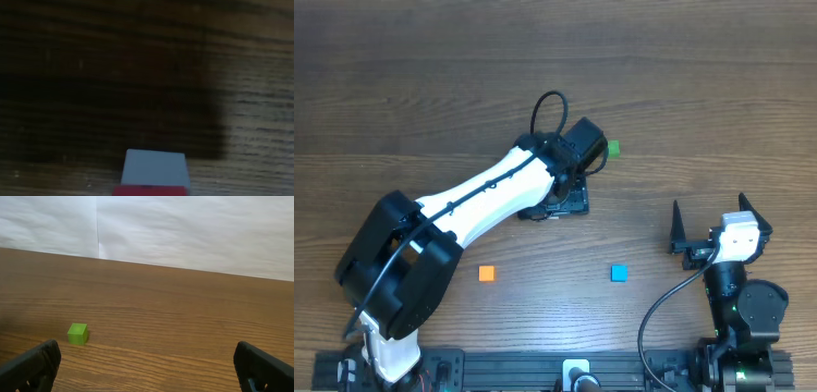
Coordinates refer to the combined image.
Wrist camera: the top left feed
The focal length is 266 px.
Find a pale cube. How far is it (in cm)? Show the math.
Location: (157, 168)
Opposite edges: (123, 166), (186, 169)
Span in pixels = √((186 - 123)² + (169 - 166)²) = 63 px
Real span ≈ 2.6 cm
Depth = focal length · real span / span in pixels = 266 · 2.6 / 63 = 11.0 cm
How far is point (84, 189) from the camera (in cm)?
12.6
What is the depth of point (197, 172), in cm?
12.4
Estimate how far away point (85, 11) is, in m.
0.10
